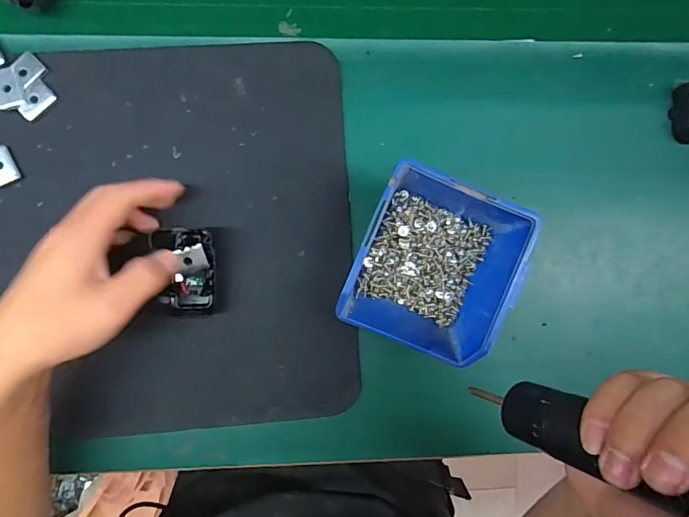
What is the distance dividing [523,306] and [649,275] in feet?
0.36

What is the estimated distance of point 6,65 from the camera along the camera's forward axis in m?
0.33

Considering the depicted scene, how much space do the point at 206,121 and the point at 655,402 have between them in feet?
1.09

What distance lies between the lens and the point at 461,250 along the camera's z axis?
35.7 cm

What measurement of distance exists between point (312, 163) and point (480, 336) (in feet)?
0.60

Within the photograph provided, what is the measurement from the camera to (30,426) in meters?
0.27

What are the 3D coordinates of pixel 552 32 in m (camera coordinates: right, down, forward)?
(0.173, -0.189, 0.376)

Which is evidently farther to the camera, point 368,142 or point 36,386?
point 368,142

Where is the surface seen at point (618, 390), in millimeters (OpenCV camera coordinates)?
(123, 59, 202)

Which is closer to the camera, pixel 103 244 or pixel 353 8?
pixel 103 244

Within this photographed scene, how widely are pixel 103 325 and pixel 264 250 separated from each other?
130 millimetres

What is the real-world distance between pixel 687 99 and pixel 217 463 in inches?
18.95

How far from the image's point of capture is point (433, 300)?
356mm

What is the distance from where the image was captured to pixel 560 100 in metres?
0.38

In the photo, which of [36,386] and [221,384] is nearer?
[36,386]

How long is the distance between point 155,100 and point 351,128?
15.5 centimetres

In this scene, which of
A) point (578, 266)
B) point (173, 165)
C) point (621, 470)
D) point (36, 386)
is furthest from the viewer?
point (578, 266)

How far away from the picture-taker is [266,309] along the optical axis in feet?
1.17

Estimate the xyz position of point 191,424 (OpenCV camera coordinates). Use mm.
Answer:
(-123, 133, 351)

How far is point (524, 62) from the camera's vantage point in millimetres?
374

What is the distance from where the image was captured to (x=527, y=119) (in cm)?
37.9

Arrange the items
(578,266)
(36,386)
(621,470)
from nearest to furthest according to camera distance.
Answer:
1. (621,470)
2. (36,386)
3. (578,266)

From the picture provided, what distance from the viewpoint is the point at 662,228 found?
15.24 inches
